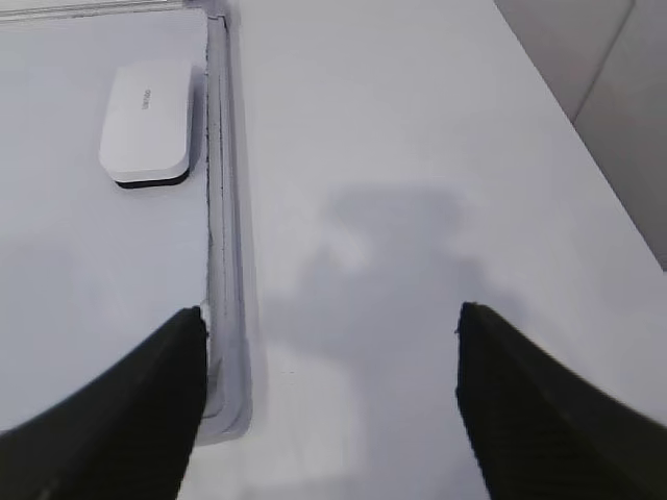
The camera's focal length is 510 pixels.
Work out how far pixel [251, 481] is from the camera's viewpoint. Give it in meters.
0.279
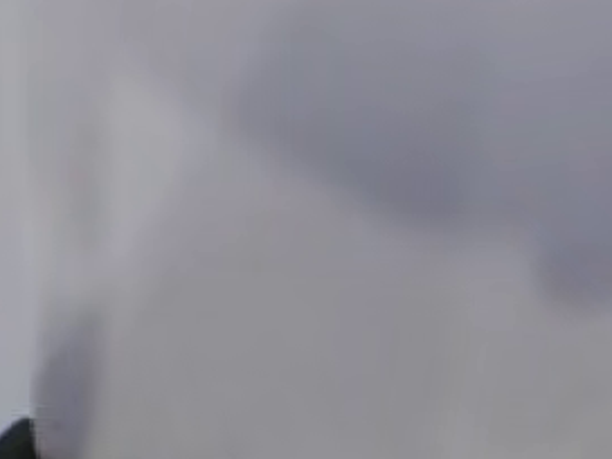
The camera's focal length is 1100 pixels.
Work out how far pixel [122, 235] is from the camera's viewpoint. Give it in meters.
0.103
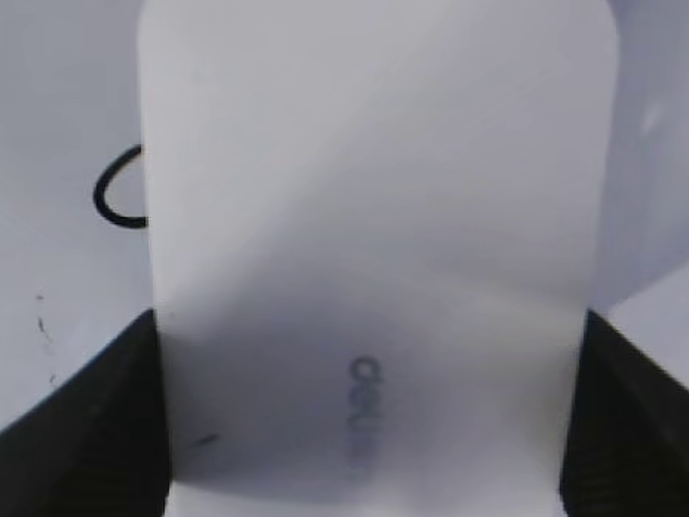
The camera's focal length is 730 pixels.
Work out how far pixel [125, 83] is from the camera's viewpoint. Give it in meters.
0.122
